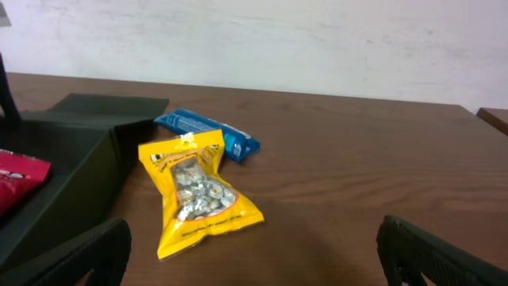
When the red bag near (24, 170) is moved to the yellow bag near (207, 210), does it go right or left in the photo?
right

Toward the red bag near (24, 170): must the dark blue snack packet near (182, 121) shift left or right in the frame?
left

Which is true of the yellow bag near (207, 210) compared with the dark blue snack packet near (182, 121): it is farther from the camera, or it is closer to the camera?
closer

